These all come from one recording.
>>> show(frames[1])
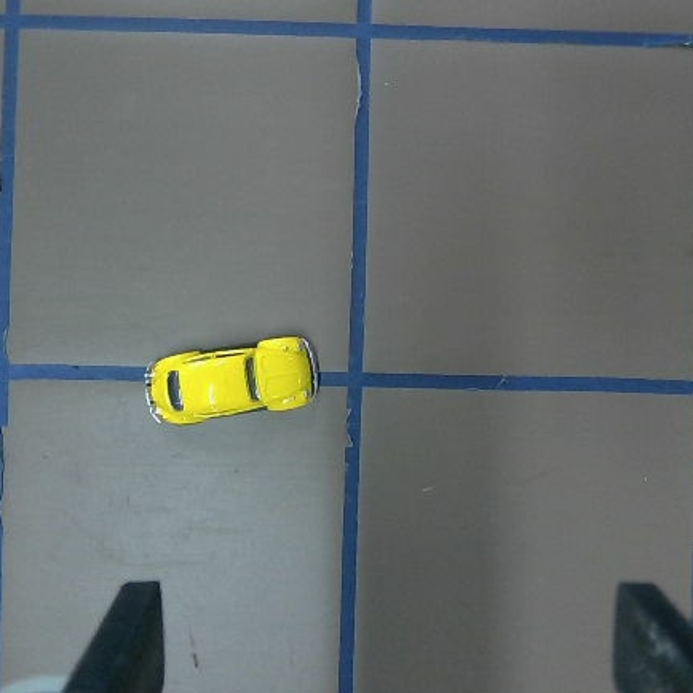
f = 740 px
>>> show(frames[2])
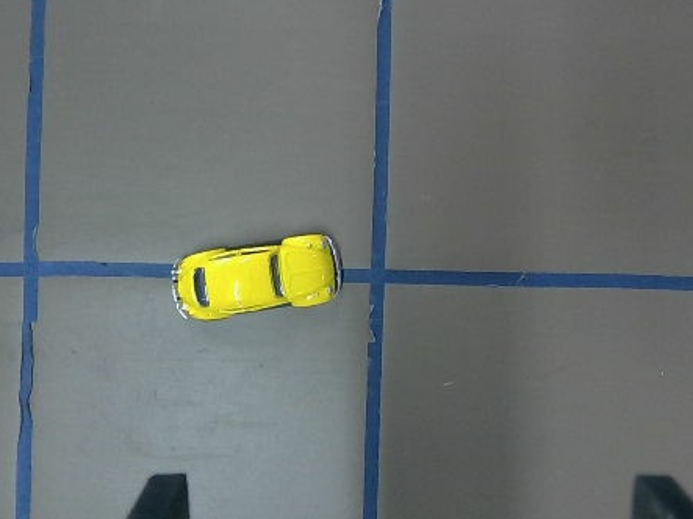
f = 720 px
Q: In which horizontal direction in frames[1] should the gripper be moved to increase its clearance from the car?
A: right
